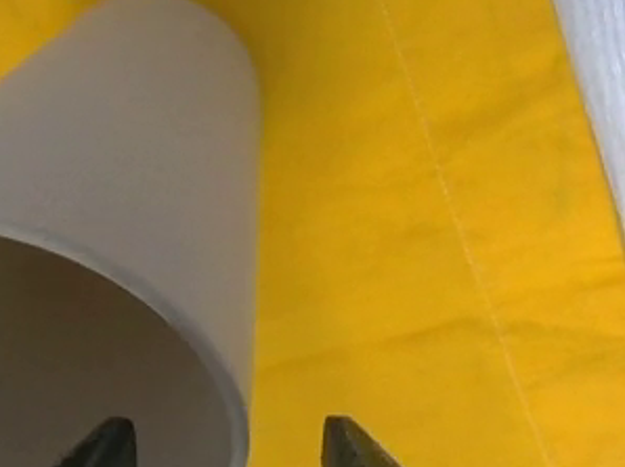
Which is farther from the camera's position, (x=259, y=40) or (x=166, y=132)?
(x=259, y=40)

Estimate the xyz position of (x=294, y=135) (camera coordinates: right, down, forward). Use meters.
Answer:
(-0.006, -0.029, 0.247)

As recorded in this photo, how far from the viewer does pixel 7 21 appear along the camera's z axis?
24.6 cm

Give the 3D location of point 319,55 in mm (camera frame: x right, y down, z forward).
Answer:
(2, -49, 237)

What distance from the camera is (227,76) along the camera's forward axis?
0.215 metres

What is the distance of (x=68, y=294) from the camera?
207 millimetres

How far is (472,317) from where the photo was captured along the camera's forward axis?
26.3cm

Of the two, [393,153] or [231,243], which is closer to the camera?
[231,243]

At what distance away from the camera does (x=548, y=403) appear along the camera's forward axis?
0.894ft

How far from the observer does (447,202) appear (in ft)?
0.816

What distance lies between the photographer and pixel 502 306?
26.0 cm

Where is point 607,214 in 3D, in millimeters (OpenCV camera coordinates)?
(84, -5, 243)

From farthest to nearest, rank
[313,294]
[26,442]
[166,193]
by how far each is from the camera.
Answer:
[313,294] > [26,442] > [166,193]

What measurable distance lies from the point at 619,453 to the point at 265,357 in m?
0.123

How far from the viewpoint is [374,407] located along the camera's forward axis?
284 millimetres

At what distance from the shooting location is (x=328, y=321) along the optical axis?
0.893 feet

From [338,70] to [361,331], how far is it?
8.6cm

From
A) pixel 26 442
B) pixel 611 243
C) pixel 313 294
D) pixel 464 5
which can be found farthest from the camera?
pixel 313 294

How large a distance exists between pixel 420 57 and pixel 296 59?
0.034 m

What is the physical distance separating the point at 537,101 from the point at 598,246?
0.048m

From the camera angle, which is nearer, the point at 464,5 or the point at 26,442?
the point at 26,442

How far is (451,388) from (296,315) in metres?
0.058

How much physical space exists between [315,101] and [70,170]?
112 mm
